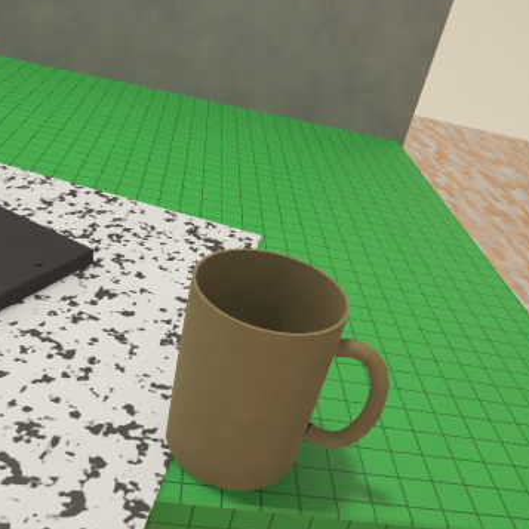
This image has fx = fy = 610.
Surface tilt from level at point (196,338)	90 degrees
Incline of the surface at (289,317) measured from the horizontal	90 degrees
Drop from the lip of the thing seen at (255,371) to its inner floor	0.104 meters
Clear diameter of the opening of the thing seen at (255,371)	0.078 meters
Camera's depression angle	27 degrees
